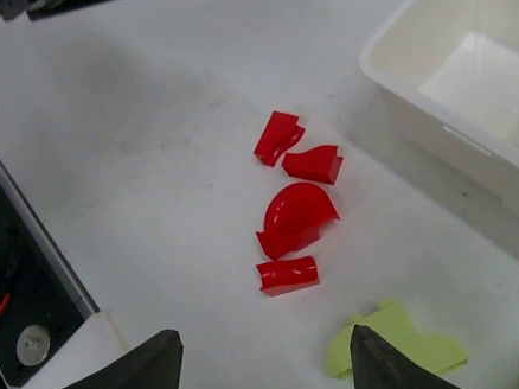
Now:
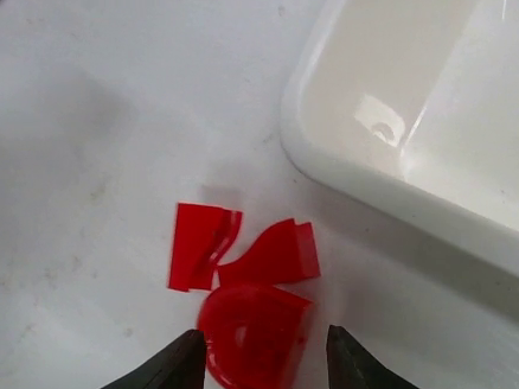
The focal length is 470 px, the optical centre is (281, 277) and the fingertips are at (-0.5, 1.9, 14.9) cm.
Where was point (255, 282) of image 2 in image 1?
[300, 176]
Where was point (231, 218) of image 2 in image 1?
[299, 129]
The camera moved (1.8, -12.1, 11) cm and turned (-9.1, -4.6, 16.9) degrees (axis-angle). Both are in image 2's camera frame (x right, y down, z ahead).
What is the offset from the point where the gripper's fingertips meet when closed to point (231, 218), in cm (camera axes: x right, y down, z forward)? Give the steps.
Same point in image 1: (299, 129)
Lens distortion: small
With the camera's turn undone = (299, 129) rotated by (9.1, 4.6, -16.9) degrees = (280, 38)
Disparity in y = 38 − 218 = -180 px
Pixels from centre = 38 − 277 = -239 px
Depth = (focal length × move down − pixels from centre × move ahead) ÷ disparity = (470 × (-12.1) − (-239) × 11) ÷ (-180) = (-5687 − (-2629)) ÷ (-180) = -3058 ÷ (-180) = 17.0 cm
Right of the camera = (x − centre x) × depth ÷ focal length = (231 − 281) × 17.0 ÷ 470 = -1.8 cm
Down from the camera = (y − centre y) × depth ÷ focal length = (218 − 277) × 17.0 ÷ 470 = -2.1 cm
From the fingertips = (right, down, depth) − fingertips = (-1.8, -2.1, 17.0) − (-0.5, 1.9, 14.9) = (-1.3, -4.0, 2.1) cm
Between the fingers? no
